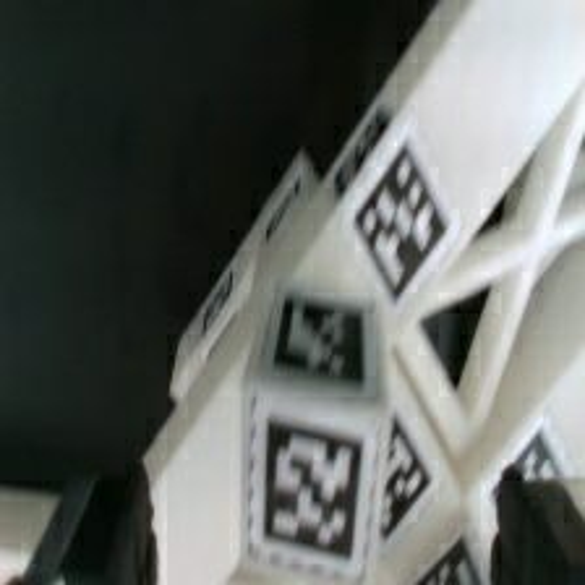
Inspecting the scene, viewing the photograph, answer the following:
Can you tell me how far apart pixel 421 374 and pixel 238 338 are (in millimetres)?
62

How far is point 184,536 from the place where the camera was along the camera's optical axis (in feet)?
0.449

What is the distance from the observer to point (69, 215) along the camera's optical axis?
216 mm

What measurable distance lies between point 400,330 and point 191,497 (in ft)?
0.242

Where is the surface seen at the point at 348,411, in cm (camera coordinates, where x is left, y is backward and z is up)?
(-1.1, -8.7, -1.5)

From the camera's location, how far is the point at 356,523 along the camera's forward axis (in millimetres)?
95

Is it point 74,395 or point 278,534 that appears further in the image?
point 74,395

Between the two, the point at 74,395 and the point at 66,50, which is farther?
the point at 74,395

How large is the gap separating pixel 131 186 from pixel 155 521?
11.4 centimetres

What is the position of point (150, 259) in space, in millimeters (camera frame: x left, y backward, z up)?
(79, -222, 8)

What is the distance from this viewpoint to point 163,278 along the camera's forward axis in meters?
0.224

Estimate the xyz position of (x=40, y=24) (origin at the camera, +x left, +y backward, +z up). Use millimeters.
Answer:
(124, -199, 72)

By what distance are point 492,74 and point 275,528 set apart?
0.092 meters

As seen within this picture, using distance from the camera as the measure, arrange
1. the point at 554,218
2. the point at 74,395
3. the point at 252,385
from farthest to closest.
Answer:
the point at 74,395 → the point at 554,218 → the point at 252,385

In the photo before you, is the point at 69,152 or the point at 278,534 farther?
the point at 69,152

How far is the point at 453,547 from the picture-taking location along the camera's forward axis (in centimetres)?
13.7

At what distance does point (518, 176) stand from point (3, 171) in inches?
9.30

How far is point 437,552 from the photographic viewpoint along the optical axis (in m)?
0.139

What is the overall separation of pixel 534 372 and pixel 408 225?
0.183ft

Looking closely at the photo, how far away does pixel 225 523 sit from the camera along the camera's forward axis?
0.136m

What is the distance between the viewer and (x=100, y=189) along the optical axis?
214 millimetres

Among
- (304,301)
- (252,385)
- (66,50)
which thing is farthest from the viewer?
(66,50)

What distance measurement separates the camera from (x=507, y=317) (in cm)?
14.0
